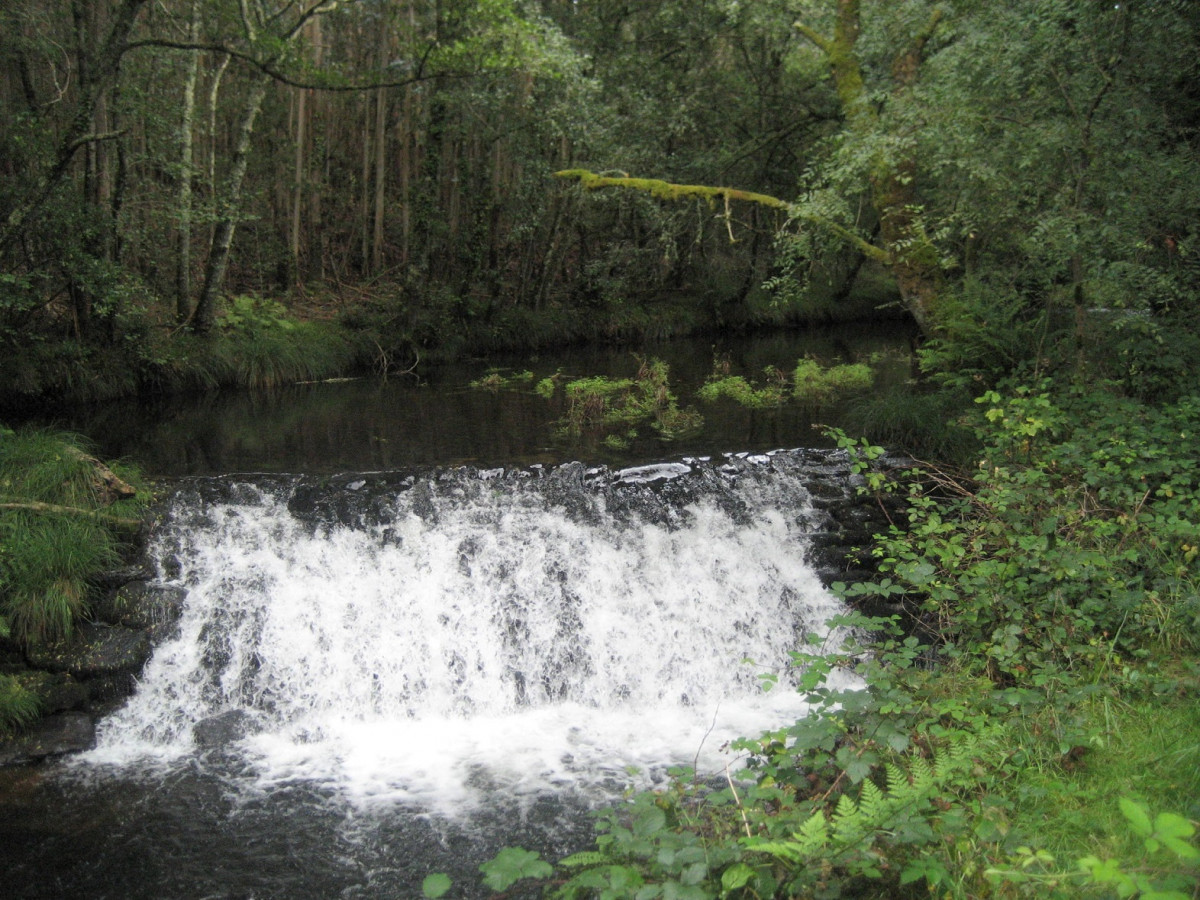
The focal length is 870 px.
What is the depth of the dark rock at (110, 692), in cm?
592.6
